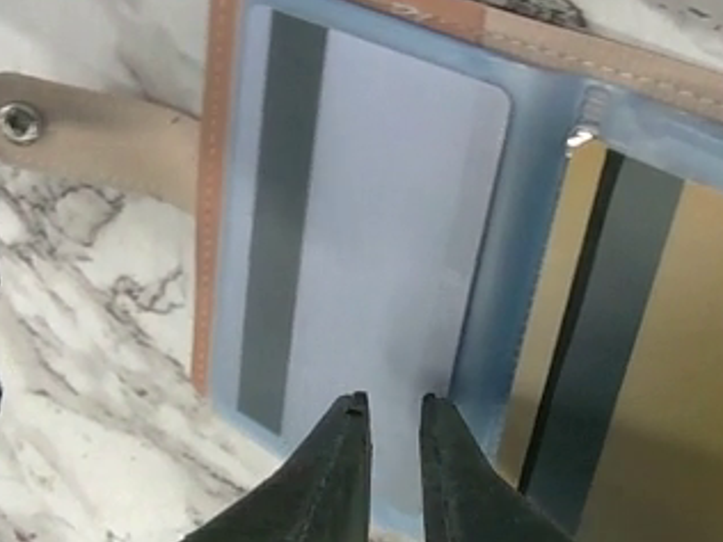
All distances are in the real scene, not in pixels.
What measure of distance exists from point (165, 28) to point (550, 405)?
0.12 meters

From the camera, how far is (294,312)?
0.17m

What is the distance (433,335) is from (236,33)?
0.07 metres

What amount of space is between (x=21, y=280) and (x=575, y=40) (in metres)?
0.18

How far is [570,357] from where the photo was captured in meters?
0.13

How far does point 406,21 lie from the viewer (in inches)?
5.79

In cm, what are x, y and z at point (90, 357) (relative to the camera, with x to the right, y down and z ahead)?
(-7.4, 2.4, 25.0)

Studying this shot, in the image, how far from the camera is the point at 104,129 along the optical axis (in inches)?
7.85

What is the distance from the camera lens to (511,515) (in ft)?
0.30

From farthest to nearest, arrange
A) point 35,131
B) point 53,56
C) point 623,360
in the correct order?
point 53,56 → point 35,131 → point 623,360

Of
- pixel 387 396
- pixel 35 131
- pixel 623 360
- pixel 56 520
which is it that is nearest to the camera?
pixel 623 360

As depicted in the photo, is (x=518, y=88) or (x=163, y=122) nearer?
(x=518, y=88)

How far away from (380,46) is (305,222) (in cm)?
3.6

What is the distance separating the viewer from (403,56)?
0.470ft

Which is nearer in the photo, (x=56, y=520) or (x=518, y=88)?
(x=518, y=88)

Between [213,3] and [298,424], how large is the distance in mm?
85

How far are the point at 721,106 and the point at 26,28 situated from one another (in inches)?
6.75

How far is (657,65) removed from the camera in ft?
0.42

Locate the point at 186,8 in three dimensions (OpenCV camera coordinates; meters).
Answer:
(-0.035, -0.054, 0.188)

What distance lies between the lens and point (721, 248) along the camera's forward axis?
0.11 meters

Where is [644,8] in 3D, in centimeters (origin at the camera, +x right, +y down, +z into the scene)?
(4.1, -3.8, 12.7)

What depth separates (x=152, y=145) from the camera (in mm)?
200
